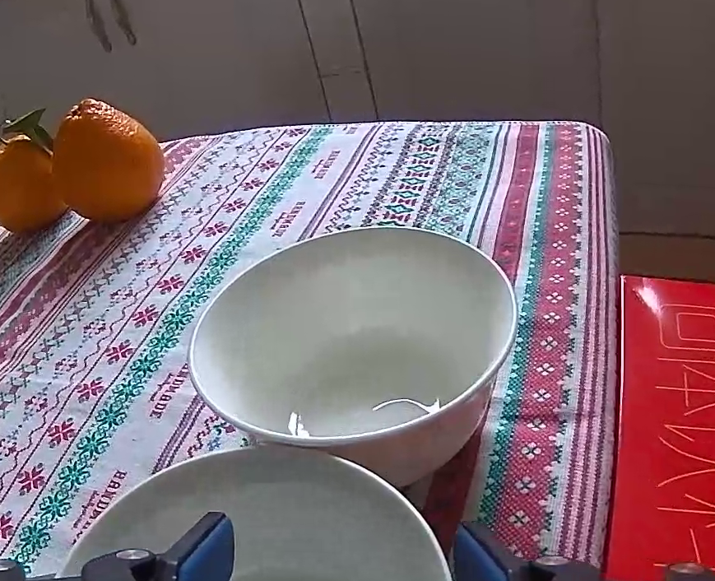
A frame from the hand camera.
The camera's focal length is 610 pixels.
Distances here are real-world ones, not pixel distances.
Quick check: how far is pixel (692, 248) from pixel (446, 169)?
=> Approx. 831 millimeters.
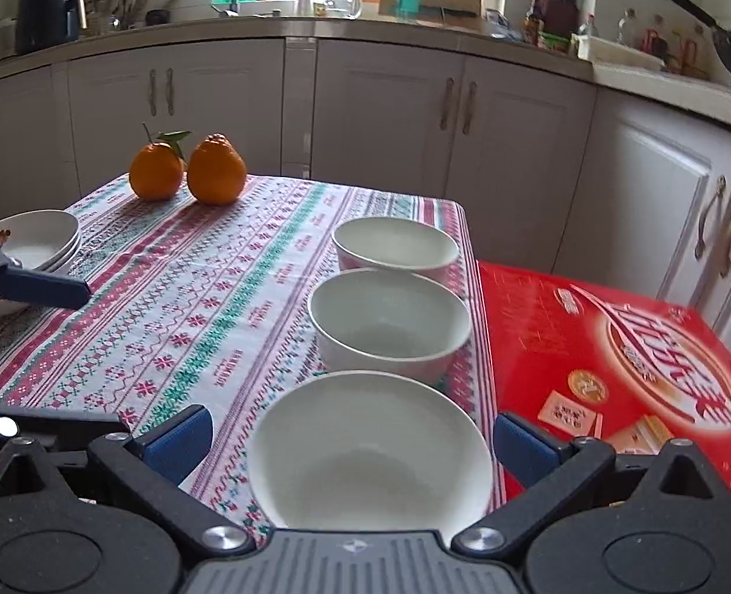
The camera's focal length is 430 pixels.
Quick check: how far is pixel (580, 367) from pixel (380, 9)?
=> Approx. 1391 millimeters.
